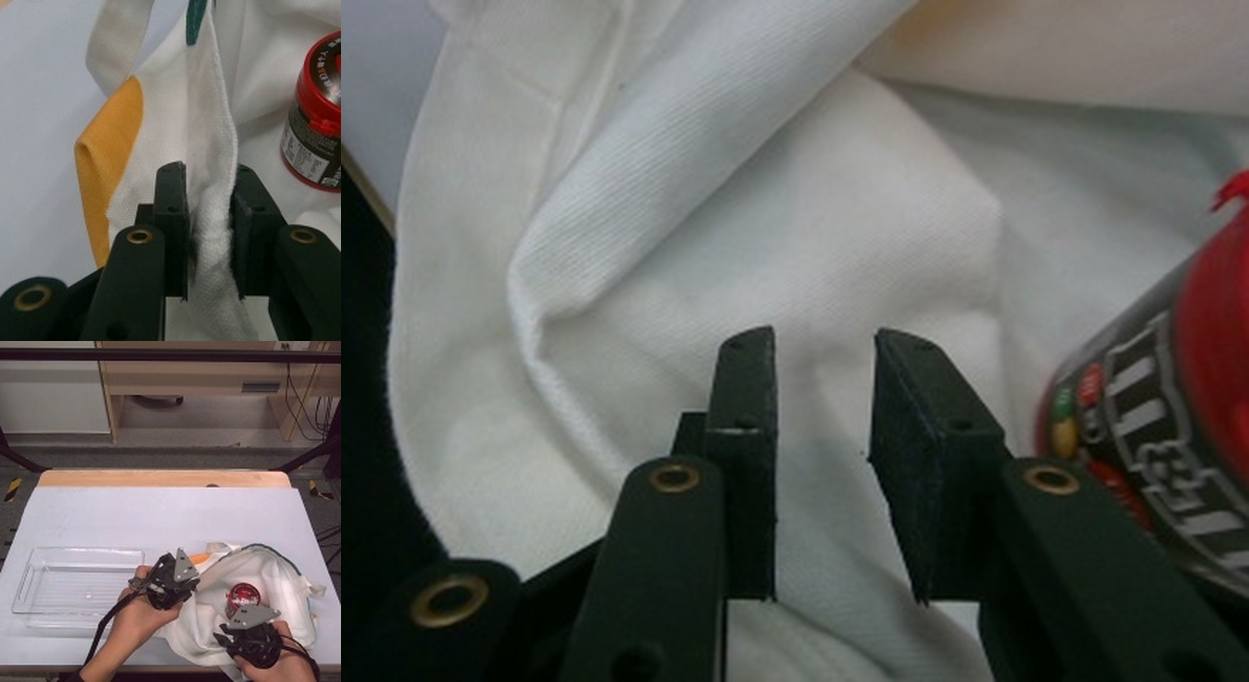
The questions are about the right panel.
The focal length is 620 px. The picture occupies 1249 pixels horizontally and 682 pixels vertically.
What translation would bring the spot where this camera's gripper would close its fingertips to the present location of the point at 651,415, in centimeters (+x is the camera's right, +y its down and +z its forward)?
(-3.4, 0.7, 1.5)

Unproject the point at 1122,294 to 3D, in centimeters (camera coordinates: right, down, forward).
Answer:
(8.7, -1.2, 16.7)

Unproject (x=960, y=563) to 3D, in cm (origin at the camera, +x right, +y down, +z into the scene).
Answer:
(2.1, 2.8, 7.9)

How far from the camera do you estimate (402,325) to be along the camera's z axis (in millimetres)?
152

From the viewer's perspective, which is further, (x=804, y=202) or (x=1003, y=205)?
(x=1003, y=205)

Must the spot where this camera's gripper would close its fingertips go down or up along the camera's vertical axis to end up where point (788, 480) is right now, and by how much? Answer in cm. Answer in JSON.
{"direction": "down", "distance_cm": 2.1}

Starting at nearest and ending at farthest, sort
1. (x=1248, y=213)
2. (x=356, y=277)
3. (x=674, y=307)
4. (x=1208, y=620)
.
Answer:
(x=1208, y=620) < (x=1248, y=213) < (x=674, y=307) < (x=356, y=277)

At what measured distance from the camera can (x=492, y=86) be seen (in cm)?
18.7

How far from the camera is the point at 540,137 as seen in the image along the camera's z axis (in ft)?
0.596

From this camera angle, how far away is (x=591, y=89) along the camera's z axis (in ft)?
0.615

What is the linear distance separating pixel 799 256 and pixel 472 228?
0.310 ft

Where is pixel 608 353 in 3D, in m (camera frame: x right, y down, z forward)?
(-0.040, 0.003, 0.131)

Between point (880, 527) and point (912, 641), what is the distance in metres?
0.021

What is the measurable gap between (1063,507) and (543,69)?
193mm

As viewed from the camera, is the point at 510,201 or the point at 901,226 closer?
the point at 901,226

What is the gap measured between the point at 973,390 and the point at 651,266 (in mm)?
81

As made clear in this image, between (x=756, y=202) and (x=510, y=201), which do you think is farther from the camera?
(x=510, y=201)

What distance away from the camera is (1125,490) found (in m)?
0.118

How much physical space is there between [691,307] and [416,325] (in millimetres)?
76

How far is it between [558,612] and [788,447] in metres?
0.074

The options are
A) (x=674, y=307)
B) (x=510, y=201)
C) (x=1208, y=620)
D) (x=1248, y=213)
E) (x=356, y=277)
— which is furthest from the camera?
(x=356, y=277)

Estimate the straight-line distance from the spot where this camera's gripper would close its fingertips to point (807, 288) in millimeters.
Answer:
34

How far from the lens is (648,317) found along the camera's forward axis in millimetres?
134

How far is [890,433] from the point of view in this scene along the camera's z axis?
9.5 centimetres

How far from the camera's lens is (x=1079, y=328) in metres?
0.163

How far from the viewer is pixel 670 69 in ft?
0.415

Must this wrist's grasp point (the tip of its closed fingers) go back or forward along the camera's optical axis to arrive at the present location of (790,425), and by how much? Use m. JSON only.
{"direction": "forward", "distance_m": 0.023}
